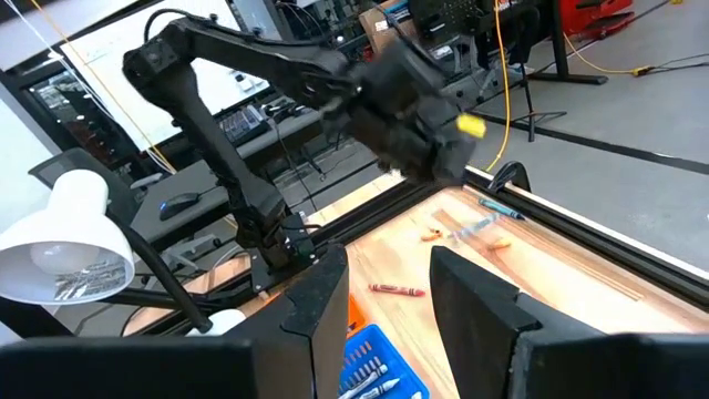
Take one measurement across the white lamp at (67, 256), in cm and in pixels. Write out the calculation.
Actual span ~ 15.7 cm
Edge pixels: (67, 173), (67, 304)
Span in pixels = 304 - 173 = 131 px
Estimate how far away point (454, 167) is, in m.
0.418
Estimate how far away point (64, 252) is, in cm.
38.9
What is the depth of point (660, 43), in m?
2.787
